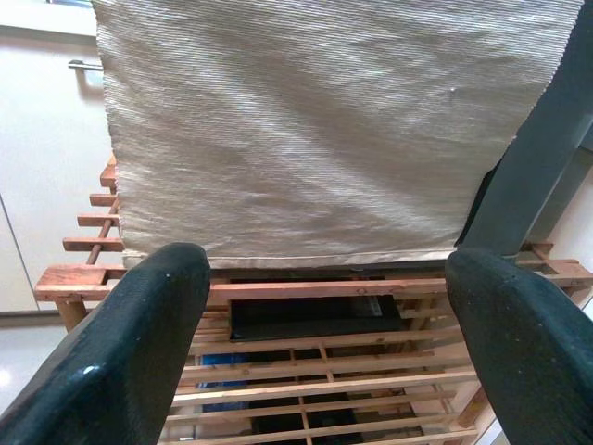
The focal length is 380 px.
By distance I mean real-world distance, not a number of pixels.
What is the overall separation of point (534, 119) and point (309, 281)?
24.4 centimetres

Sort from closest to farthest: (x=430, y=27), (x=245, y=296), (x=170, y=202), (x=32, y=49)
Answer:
(x=430, y=27) < (x=170, y=202) < (x=245, y=296) < (x=32, y=49)

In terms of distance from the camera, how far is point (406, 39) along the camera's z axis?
0.826ft

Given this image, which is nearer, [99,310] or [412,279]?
[99,310]

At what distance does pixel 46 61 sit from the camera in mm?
657

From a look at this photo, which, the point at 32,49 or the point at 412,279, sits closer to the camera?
the point at 412,279

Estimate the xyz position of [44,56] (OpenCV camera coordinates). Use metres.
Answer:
(-0.439, -0.295, 0.651)

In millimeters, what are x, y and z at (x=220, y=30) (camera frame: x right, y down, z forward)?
(-49, -123, 237)

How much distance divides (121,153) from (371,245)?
229 mm

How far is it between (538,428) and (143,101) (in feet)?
0.894

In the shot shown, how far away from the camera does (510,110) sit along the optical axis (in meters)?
0.290

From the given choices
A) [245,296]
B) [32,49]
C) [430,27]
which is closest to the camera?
[430,27]

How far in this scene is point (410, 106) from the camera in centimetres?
28.1

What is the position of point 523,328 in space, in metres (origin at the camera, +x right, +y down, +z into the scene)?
(0.041, 0.019, 0.068)

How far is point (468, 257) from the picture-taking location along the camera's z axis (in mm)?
93

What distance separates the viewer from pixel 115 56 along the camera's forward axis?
24.5 cm

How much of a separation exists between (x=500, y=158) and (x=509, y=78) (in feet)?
0.254

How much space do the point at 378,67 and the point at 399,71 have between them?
16 mm

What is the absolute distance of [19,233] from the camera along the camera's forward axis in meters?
0.857

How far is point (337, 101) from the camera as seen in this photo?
0.272 m

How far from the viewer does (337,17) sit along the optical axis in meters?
0.239

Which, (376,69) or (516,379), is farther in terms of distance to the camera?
(376,69)

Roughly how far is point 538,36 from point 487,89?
43 mm
